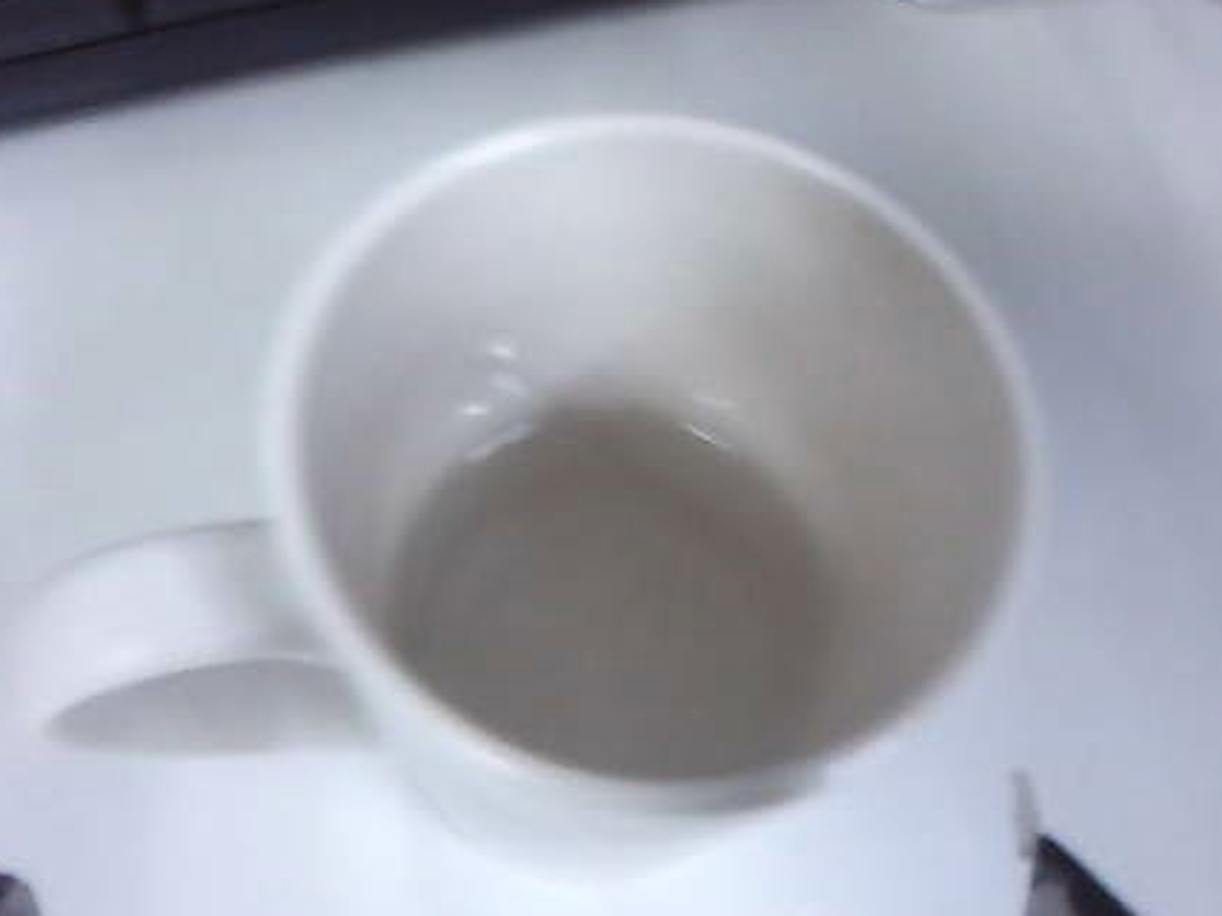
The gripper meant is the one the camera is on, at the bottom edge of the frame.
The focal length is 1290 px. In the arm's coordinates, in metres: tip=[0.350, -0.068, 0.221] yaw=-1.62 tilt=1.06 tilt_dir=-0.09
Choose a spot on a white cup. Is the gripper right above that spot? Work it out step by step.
White cup: at (645, 430)
Going straight down, the gripper lands: below the picture
Offset right in the picture ≈ 0.016 m
Offset up in the picture ≈ 0.088 m
Picture right, in the arm's axes = (cos(yaw), sin(yaw)) = (cos(-1.62), sin(-1.62)) = (-0.049, -0.999)
Picture up, in the arm's axes = (-sin(yaw), cos(yaw)) = (0.999, -0.049)
Move = offset right × picture right + offset up × picture up = 0.016 × (-0.049, -0.999) + 0.088 × (0.999, -0.049) = (0.087, -0.020) m
Goal = tip + move = (0.350, -0.068) + (0.087, -0.020) = (0.437, -0.088) m
Distance to move = √(0.087² + (-0.020)²) = 0.089 m
Lined up (within 0.02 m)? 0.089 ≥ 0.02, so no
